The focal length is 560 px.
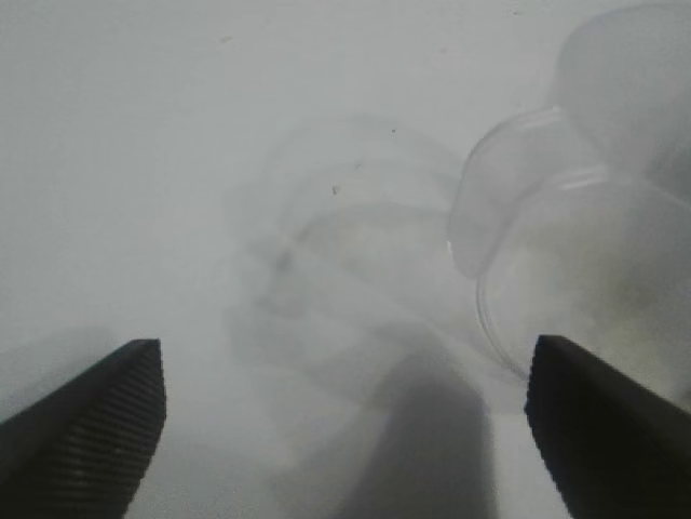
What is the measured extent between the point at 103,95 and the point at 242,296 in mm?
121

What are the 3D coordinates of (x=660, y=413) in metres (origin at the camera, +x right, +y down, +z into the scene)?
(0.048, 0.026, 0.088)

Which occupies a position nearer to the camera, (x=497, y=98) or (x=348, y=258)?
(x=348, y=258)

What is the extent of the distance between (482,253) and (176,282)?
0.10 metres

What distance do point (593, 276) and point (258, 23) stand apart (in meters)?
0.19

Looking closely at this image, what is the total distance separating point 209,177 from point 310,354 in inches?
3.21

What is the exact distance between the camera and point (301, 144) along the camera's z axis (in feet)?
0.70

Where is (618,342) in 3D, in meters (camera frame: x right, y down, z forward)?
(0.079, 0.029, 0.166)

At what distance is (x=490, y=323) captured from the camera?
0.550 ft

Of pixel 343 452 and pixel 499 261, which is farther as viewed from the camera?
pixel 499 261

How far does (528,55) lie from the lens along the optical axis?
0.26m

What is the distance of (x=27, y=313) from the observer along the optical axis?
16.4cm

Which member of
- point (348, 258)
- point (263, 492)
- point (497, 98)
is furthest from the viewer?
point (497, 98)

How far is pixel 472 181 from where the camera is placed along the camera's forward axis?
204mm

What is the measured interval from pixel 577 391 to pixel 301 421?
0.07 meters

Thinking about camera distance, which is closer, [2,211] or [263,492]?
[263,492]

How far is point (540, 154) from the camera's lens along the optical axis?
214mm

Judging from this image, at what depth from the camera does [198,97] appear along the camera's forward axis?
0.757ft

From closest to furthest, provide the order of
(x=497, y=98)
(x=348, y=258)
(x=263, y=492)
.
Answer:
(x=263, y=492) → (x=348, y=258) → (x=497, y=98)

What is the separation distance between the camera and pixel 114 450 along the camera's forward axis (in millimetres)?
100

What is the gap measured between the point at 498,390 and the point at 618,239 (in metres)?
0.07

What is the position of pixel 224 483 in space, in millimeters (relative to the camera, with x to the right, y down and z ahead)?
(-31, 57, 135)

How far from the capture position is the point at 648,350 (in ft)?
0.54
